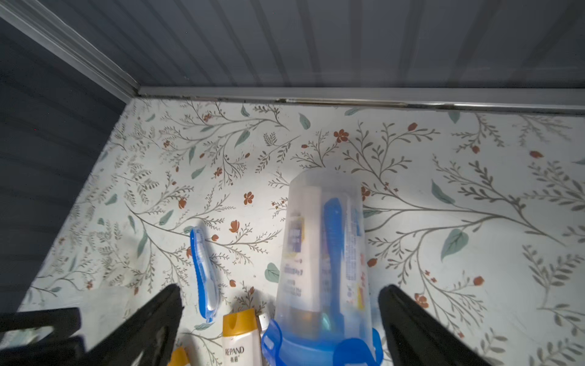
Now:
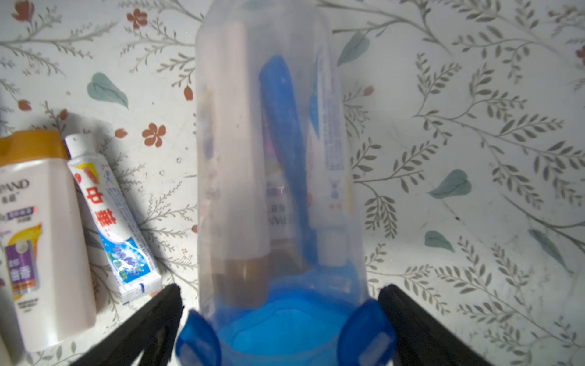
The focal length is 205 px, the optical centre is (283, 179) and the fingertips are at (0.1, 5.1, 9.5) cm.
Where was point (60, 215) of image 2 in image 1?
out of view
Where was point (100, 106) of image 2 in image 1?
[271, 285]
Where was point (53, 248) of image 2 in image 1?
out of view
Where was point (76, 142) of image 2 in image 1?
[265, 318]
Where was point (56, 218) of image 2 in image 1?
out of view
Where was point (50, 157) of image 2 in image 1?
[252, 330]
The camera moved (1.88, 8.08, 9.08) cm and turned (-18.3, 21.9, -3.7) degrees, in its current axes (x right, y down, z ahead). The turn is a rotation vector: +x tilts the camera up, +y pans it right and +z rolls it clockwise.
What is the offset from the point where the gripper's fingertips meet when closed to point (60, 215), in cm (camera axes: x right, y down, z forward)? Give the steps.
Match in image 1: out of view, so can't triangulate
Estimated depth ≈ 12.0 cm
Right of the camera ≈ -13.1 cm
Down from the camera ≈ 1.9 cm
From the fingertips = (right, down, depth) - fingertips = (-13.1, 1.9, 12.0) - (0.1, 5.1, 9.5) = (-13.2, -3.2, 2.5) cm
Would closing now pinch that exact spot? no
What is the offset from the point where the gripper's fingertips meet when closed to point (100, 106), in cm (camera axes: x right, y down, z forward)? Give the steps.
Match in image 1: (271, 285)
Lens distortion: small, but non-square pixels can throw off triangulation
Estimated depth ≈ 14.4 cm
Right of the camera ≈ -12.9 cm
Down from the camera ≈ -4.8 cm
From the fingertips = (right, down, depth) - fingertips = (-12.9, -4.8, 14.4) - (0.1, 5.1, 9.5) = (-13.0, -9.9, 4.9) cm
Would closing now pinch that exact spot? no
